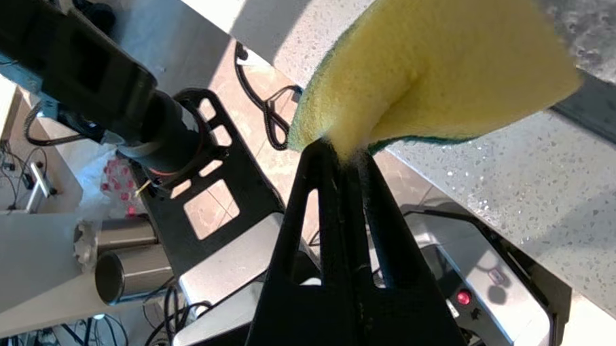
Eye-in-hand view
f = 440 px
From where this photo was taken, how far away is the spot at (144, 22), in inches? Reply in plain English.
The camera sees the spot at (144, 22) at a depth of 85.8 inches.
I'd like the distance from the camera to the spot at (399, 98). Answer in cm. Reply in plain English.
The depth of the spot at (399, 98) is 11.6 centimetres.
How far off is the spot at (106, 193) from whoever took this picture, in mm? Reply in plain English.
The range from the camera to the spot at (106, 193) is 2104 millimetres.
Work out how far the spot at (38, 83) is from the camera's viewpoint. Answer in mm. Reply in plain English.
In this image, the depth of the spot at (38, 83) is roughly 338 millimetres.
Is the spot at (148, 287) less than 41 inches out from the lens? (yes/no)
no
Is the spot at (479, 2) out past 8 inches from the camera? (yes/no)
no
